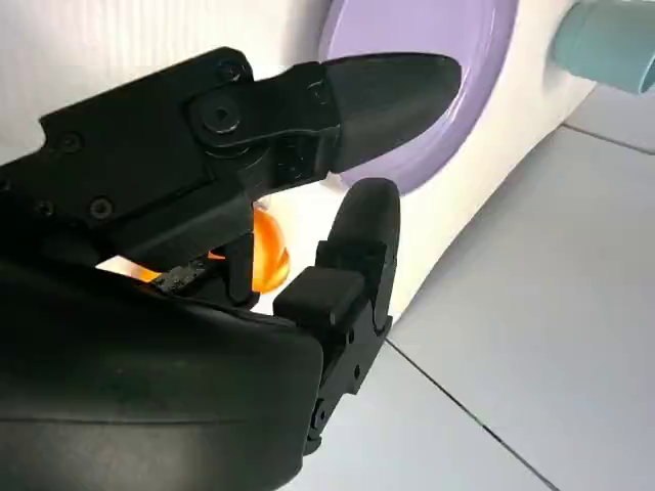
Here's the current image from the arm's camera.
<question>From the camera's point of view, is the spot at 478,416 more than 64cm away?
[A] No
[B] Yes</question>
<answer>[A]</answer>
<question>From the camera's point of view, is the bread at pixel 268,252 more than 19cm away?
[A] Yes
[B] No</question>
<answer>[A]</answer>
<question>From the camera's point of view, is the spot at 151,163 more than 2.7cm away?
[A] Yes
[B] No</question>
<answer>[A]</answer>
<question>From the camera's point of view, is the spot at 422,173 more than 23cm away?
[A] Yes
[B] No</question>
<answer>[A]</answer>
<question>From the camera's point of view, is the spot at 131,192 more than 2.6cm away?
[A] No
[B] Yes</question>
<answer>[B]</answer>
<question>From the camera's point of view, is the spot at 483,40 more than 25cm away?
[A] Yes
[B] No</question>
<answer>[A]</answer>
